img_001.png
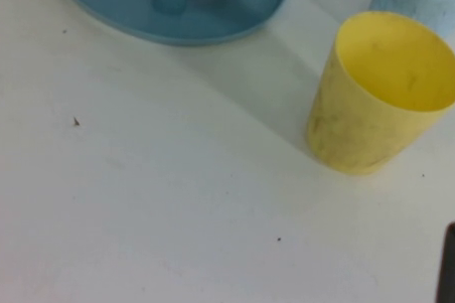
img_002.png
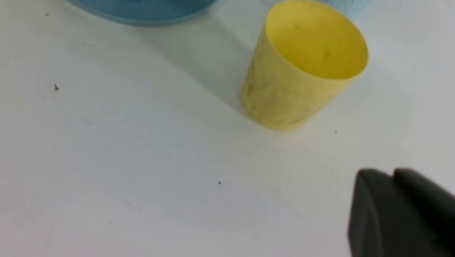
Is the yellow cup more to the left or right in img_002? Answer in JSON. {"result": "right"}
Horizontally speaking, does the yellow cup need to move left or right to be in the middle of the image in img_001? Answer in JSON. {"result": "left"}
